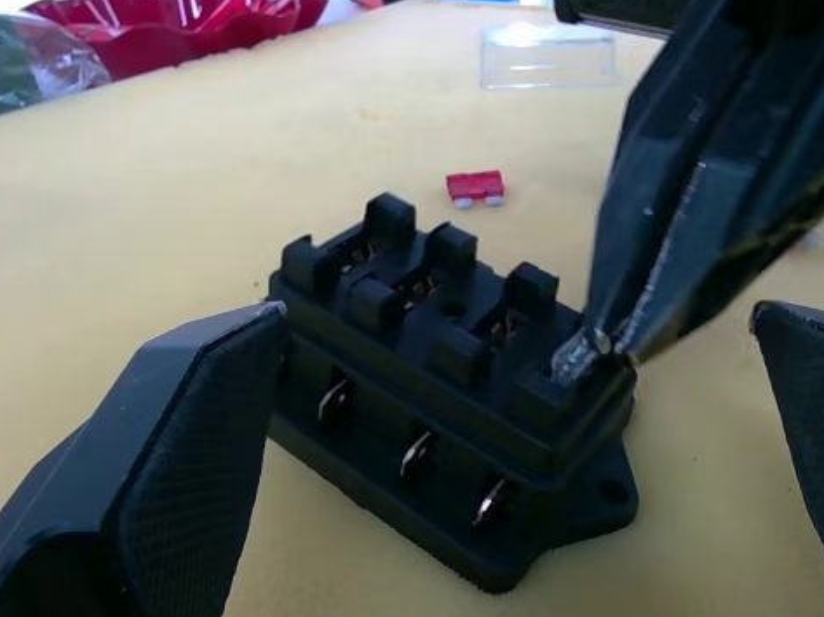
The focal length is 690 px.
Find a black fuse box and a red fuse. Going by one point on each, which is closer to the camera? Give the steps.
Black fuse box: pixel (422, 401), depth: about 11.7 cm
Red fuse: pixel (483, 183), depth: about 23.4 cm
Depths: 11.7 < 23.4
Closer to the camera: black fuse box
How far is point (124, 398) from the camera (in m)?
0.068
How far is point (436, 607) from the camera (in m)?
0.108
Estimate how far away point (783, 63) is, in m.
0.102
